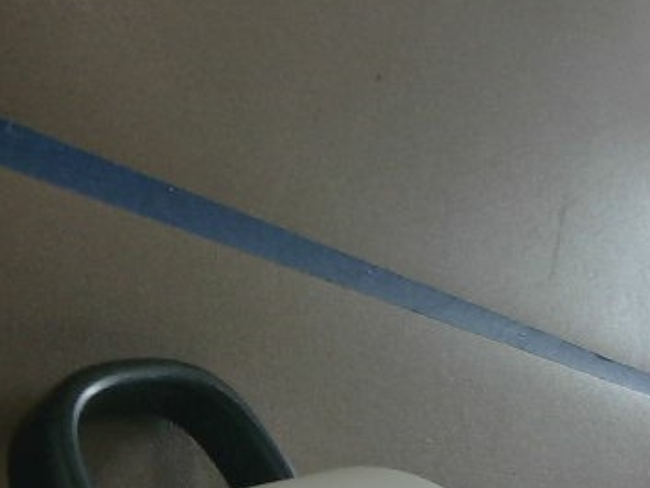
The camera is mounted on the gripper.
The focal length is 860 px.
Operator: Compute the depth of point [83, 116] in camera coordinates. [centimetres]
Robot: 19.8 centimetres.
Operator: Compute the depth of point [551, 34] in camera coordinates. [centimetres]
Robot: 36.1 centimetres.
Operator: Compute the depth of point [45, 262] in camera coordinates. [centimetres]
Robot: 18.9 centimetres.
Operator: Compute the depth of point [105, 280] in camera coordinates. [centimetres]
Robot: 19.9 centimetres.
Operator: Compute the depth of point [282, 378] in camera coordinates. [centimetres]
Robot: 23.4 centimetres.
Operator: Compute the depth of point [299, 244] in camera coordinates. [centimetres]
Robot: 24.2 centimetres.
